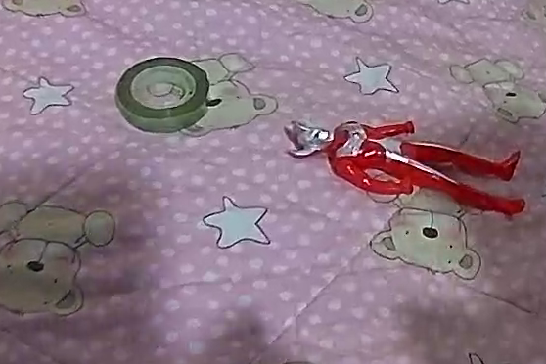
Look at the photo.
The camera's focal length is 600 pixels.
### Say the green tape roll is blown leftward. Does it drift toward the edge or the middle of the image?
the edge

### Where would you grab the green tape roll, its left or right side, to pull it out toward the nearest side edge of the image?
left

